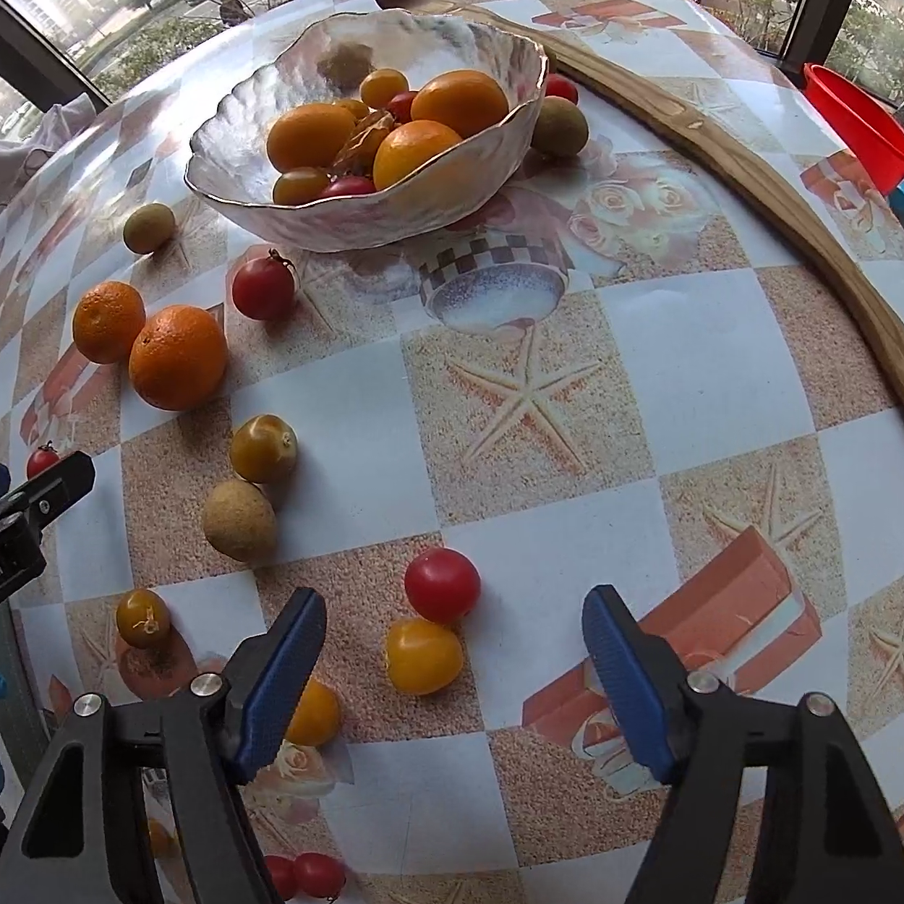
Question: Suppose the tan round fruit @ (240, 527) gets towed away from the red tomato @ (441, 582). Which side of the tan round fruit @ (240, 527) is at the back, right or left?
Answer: Right.

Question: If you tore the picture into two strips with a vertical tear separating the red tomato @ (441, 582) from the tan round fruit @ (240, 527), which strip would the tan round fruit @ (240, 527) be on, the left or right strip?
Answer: Left.

